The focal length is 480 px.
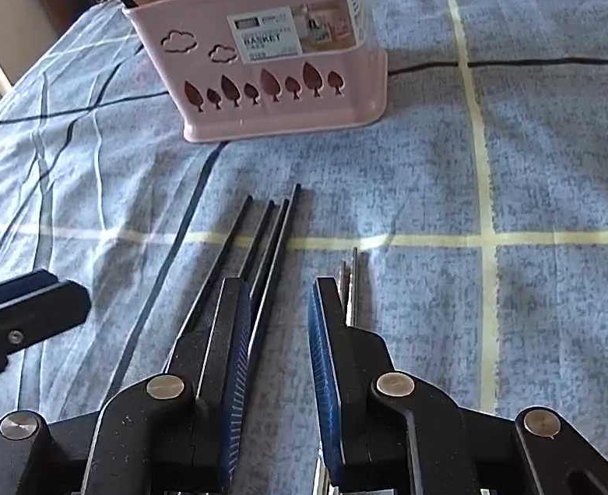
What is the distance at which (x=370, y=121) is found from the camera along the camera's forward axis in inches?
11.66

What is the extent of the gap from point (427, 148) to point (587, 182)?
9.3 centimetres

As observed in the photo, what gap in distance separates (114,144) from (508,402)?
0.328 m

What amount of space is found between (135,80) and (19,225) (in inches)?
7.14

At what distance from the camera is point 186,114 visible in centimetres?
32.0

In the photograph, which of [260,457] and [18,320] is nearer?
[18,320]

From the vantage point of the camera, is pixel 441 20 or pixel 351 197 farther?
pixel 441 20

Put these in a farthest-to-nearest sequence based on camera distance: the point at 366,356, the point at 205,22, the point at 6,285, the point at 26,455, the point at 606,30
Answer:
the point at 606,30, the point at 205,22, the point at 6,285, the point at 366,356, the point at 26,455

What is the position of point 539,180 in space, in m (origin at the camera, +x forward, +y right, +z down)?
(0.227, 0.123, -0.031)

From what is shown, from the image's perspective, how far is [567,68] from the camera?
0.274 m

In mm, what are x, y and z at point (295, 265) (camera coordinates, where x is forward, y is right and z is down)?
(240, -4, 9)

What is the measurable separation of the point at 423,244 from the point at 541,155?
0.085m

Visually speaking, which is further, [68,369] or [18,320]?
[68,369]

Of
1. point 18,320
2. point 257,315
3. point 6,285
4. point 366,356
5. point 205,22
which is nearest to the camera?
point 366,356

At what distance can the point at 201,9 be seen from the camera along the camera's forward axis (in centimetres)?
24.7

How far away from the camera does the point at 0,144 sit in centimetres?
41.8

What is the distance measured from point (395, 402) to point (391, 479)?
1.4cm

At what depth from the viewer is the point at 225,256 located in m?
0.254

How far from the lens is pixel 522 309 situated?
0.626ft

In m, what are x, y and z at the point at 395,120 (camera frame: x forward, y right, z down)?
(0.290, 0.058, -0.078)

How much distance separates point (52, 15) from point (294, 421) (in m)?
1.718

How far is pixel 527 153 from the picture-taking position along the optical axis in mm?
237

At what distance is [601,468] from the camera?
0.060 meters
